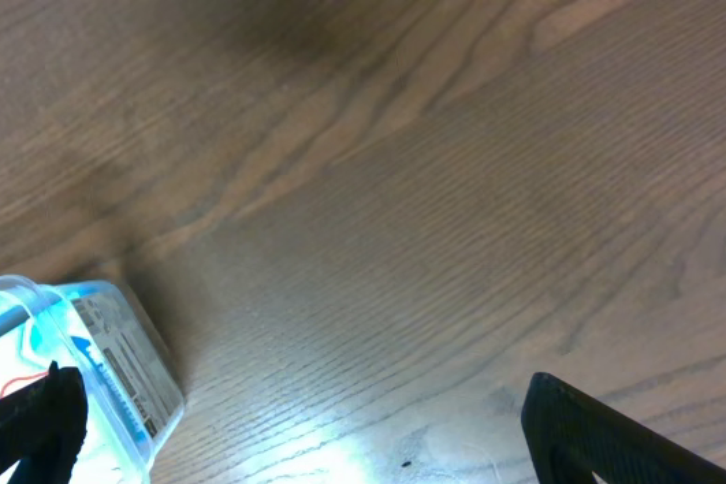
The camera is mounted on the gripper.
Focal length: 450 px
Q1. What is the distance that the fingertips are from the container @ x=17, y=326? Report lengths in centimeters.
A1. 26.0cm

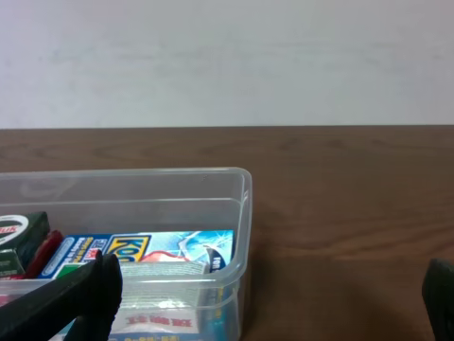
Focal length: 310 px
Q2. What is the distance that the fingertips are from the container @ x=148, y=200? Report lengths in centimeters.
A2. 23.8cm

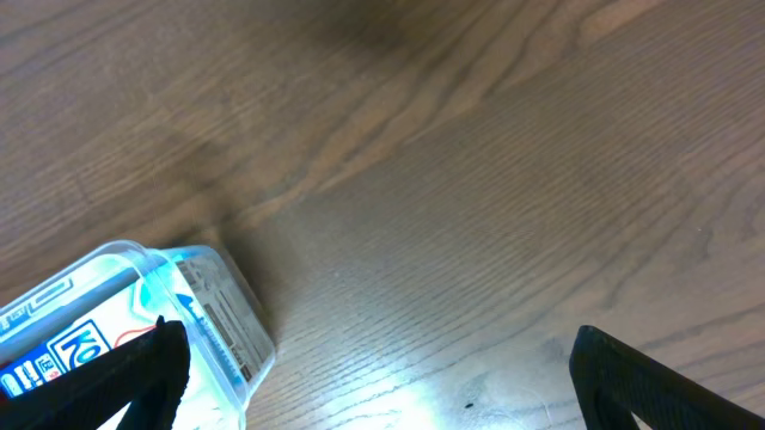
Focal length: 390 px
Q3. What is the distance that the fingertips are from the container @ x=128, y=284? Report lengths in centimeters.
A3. 26.4cm

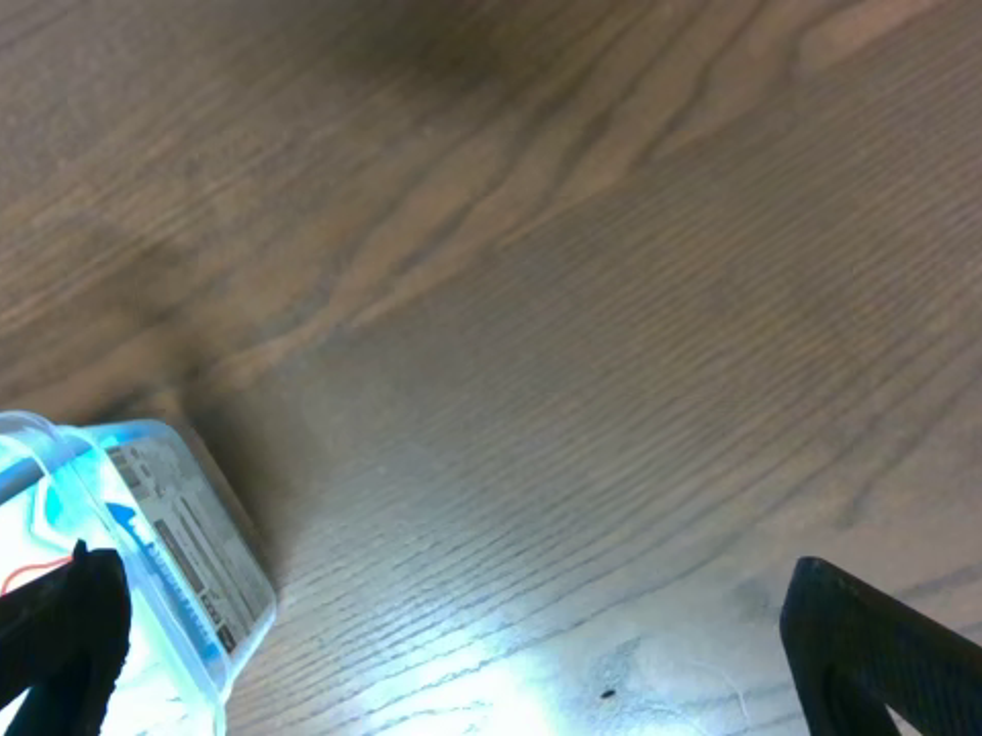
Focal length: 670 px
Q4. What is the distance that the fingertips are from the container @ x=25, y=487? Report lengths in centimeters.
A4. 26.4cm

